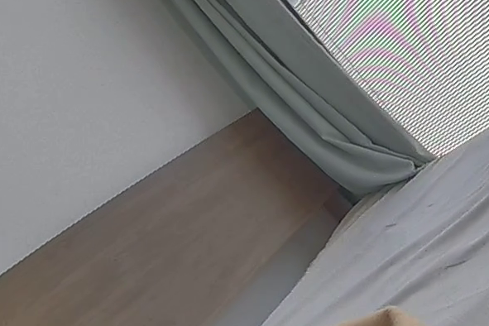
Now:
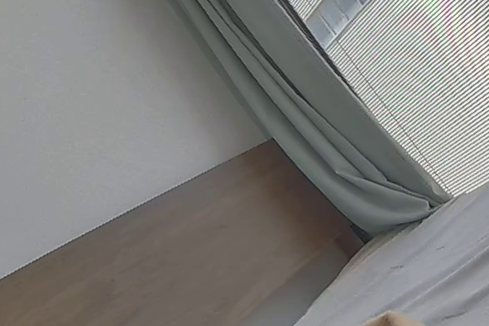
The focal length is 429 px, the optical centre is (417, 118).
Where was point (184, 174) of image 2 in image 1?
[173, 149]
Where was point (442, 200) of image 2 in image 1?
[426, 160]
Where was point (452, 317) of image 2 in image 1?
[450, 267]
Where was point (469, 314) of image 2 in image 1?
[471, 261]
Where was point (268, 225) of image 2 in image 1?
[260, 193]
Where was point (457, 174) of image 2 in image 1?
[438, 133]
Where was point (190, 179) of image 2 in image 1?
[180, 154]
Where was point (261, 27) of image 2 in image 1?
out of view
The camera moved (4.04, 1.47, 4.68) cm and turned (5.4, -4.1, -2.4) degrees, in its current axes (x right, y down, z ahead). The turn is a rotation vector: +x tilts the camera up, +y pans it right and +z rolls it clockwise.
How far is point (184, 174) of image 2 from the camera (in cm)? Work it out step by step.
Same point in image 1: (173, 149)
Lens distortion: too large to triangulate
Estimated depth ~ 114.6 cm
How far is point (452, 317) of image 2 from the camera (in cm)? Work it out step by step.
Same point in image 1: (450, 267)
Lens distortion: too large to triangulate
Estimated depth ~ 51.0 cm
